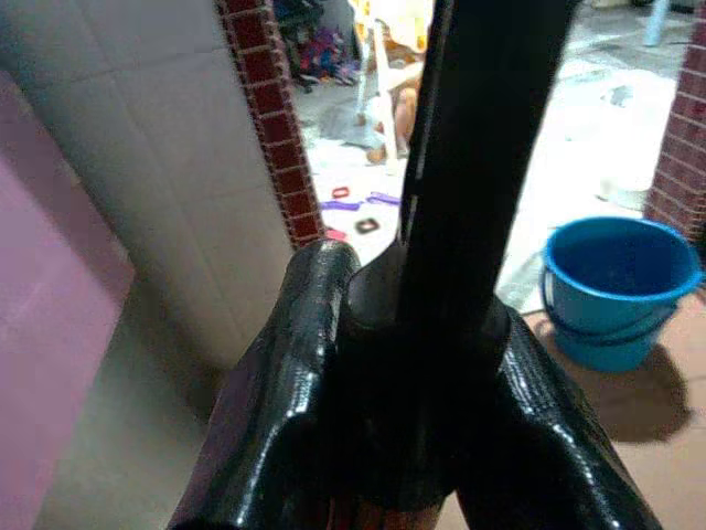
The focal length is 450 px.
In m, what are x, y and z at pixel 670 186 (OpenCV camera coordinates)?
(0.779, -0.187, 1.111)

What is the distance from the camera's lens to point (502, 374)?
2.48 inches

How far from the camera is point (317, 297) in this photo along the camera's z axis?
72 mm

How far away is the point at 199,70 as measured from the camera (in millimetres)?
713

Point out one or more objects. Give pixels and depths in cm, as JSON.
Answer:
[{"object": "black handle", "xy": [474, 142], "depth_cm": 5.6}]

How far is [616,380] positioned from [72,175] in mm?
1078

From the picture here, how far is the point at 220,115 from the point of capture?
75.5 cm

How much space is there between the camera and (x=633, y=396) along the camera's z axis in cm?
90.9

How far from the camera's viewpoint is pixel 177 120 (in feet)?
2.477

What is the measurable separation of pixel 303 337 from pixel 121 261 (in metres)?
0.766

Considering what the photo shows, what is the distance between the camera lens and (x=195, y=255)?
90.2 centimetres

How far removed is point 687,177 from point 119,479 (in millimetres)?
1281

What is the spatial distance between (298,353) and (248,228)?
846 mm

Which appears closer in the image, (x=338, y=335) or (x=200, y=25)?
(x=338, y=335)

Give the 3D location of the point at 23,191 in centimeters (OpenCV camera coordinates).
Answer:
(-41.4, -8.7, 55.9)

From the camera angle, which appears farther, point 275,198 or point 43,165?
point 275,198

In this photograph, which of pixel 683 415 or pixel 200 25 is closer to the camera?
pixel 200 25

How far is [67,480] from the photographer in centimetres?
50.6
